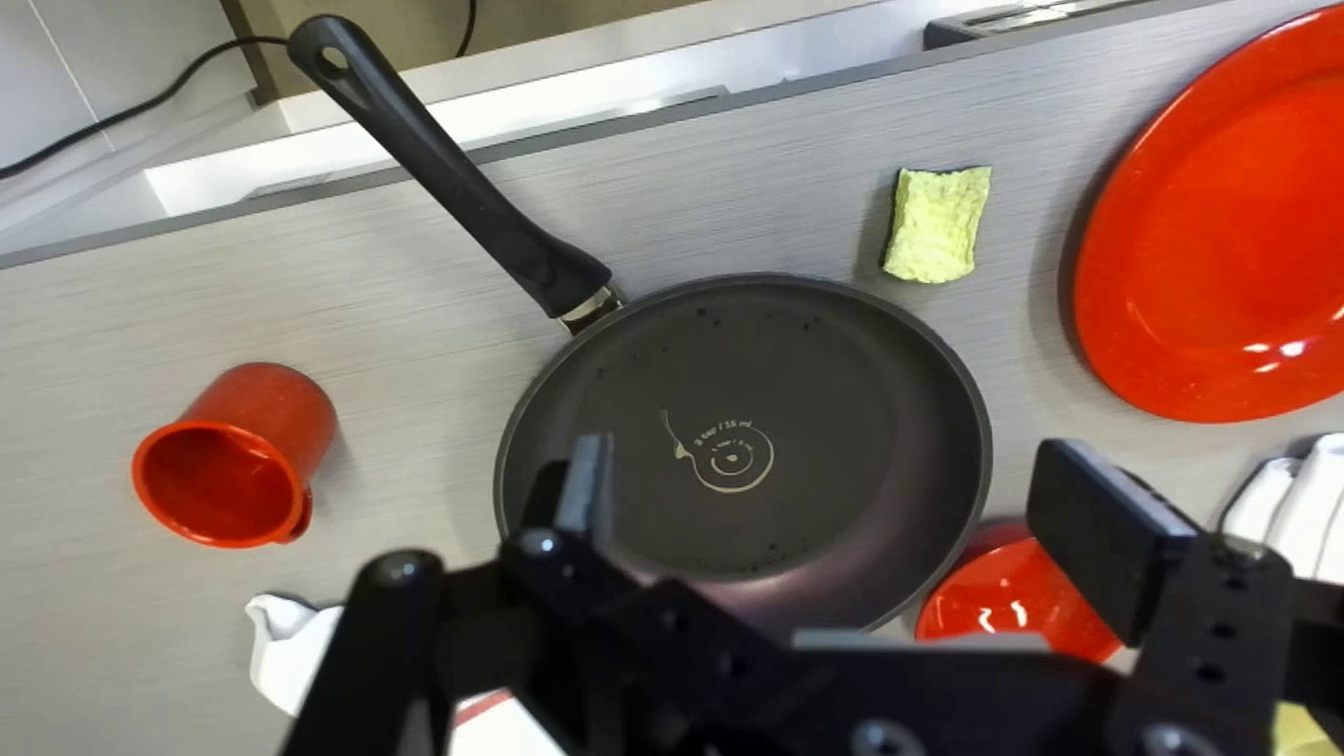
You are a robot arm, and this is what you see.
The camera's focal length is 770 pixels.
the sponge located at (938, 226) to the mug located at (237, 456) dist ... 0.459 m
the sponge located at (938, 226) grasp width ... 0.051 m
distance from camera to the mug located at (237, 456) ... 0.498 m
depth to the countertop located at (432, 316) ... 0.479 m
